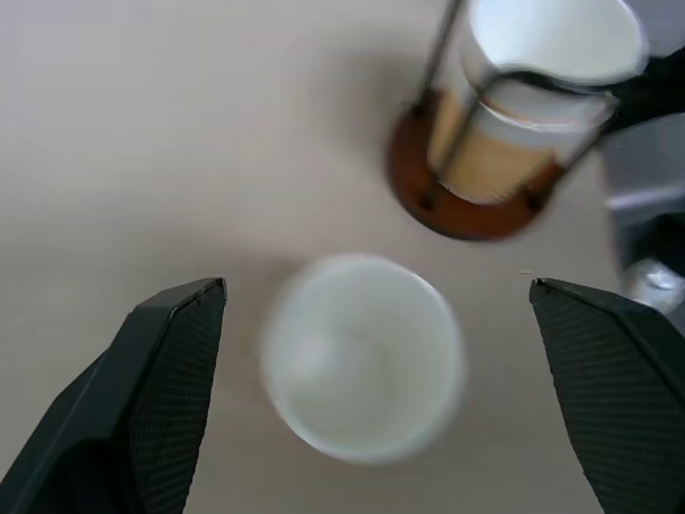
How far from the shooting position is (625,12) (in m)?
0.225

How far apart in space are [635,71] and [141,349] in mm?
224

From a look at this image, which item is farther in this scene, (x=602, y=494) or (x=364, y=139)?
(x=364, y=139)

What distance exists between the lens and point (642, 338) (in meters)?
0.072

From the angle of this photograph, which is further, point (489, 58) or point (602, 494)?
point (489, 58)

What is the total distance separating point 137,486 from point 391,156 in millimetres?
267

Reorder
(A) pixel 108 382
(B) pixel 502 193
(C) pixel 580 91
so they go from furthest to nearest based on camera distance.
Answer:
1. (B) pixel 502 193
2. (C) pixel 580 91
3. (A) pixel 108 382

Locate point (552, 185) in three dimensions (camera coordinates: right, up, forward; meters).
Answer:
(0.118, 0.040, 0.296)

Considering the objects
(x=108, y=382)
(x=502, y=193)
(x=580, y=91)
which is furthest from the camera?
(x=502, y=193)

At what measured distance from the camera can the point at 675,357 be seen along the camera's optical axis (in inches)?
2.72

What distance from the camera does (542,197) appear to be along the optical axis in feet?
0.990

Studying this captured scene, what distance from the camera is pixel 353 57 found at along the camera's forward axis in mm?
328

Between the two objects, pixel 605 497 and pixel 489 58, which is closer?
pixel 605 497

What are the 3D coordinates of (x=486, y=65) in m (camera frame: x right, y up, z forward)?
(0.060, 0.079, 0.217)

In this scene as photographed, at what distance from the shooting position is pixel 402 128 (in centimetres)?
31.3

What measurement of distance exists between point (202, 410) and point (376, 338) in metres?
0.172

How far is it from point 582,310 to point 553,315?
0.036 ft

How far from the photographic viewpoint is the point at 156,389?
0.217ft

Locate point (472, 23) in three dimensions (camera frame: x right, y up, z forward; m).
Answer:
(0.055, 0.100, 0.222)

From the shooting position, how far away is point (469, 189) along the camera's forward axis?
0.285 metres

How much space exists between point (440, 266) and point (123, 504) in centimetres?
24.1

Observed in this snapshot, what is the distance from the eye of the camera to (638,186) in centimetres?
47.1

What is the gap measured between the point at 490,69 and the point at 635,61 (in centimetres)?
5.9
